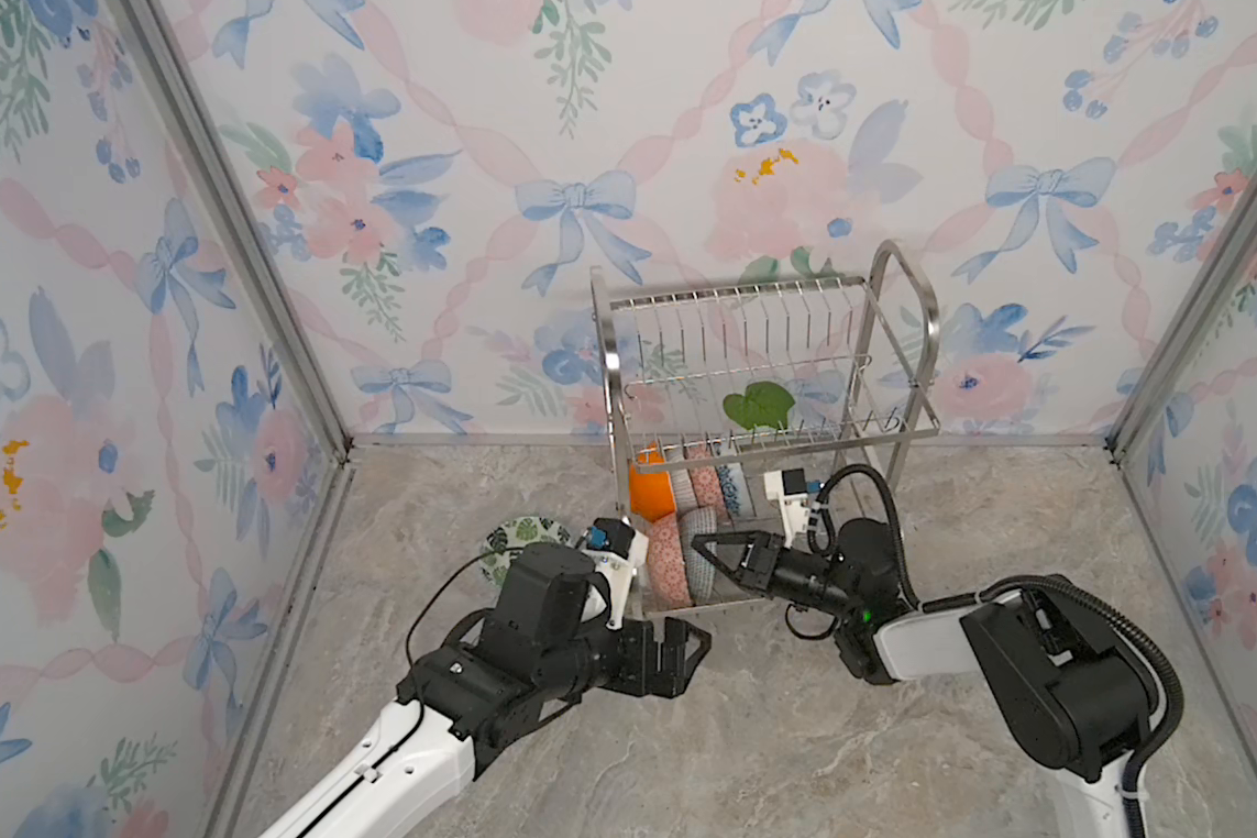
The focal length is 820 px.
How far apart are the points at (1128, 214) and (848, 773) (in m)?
0.75
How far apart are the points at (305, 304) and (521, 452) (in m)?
0.35
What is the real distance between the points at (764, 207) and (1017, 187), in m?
0.30
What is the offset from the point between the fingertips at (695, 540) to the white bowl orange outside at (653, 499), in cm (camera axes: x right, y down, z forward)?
-5.0, -4.9, 7.5
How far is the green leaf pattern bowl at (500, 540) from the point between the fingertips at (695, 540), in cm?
27.9
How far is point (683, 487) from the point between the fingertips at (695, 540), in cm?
9.5
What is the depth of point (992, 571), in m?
1.09
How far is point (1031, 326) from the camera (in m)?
1.12
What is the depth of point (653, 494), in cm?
100.4
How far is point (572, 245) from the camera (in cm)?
102.9
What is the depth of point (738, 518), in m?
1.06
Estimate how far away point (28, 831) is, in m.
0.66
